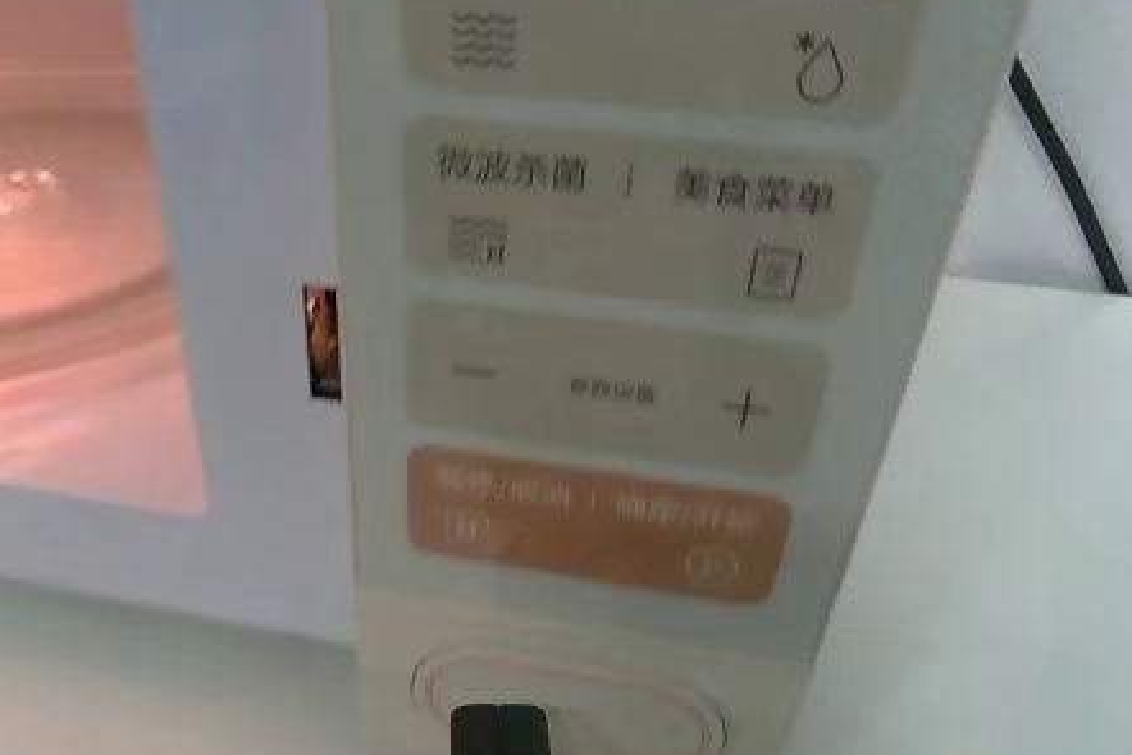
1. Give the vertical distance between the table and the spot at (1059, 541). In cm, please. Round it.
It's 0 cm up.
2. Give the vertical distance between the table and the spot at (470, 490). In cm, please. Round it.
It's 9 cm up.
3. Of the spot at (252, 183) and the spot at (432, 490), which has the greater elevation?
The spot at (252, 183) is higher.
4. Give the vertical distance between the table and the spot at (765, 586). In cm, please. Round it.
It's 8 cm up.
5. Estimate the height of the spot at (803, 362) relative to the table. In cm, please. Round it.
Its height is 12 cm.
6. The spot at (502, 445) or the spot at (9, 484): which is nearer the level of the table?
It's the spot at (9, 484).
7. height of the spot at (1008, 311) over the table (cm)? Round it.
It's 0 cm up.
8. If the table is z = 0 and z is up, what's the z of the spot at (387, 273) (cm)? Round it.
It's 13 cm up.
